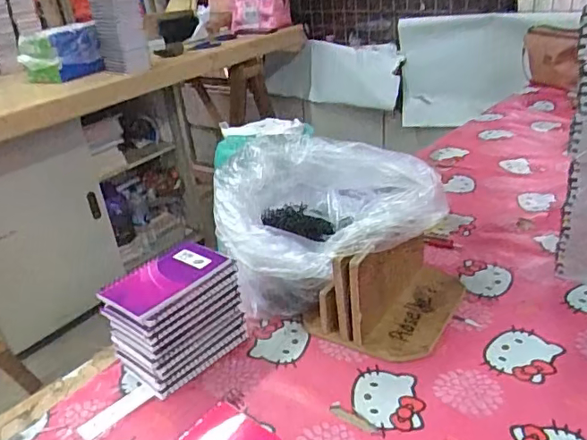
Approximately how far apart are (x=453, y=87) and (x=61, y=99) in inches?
49.99

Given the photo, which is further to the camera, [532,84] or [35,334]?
[35,334]

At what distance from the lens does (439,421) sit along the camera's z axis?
1.711 feet

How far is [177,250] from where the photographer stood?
2.106 feet

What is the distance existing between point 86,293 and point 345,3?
1.486m

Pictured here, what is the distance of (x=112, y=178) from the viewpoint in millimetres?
1973

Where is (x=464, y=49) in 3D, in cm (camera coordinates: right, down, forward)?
(58.1, -57.8, 178.9)

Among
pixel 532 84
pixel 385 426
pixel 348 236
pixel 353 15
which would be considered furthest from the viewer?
pixel 353 15

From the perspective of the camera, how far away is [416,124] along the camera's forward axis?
1.946m

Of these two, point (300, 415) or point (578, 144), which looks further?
point (578, 144)

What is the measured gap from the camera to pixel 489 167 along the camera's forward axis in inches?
40.22

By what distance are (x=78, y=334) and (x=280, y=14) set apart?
144.3 cm

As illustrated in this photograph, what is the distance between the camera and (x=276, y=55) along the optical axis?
7.027ft

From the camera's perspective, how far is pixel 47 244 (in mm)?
1738

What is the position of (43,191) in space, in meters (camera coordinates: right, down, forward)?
(-0.804, -0.091, 1.696)

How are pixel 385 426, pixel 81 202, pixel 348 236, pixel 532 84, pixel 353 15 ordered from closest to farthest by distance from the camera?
pixel 385 426
pixel 348 236
pixel 532 84
pixel 81 202
pixel 353 15

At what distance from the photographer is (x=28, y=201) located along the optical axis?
1.688 meters

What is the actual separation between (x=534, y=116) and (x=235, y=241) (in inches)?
35.64

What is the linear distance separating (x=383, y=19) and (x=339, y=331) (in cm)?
176.5

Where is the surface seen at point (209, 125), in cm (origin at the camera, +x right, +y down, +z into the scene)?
(-41.6, -46.9, 262.2)

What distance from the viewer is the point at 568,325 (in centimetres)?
62.3

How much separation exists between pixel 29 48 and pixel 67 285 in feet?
2.573

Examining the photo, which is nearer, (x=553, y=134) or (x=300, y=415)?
(x=300, y=415)
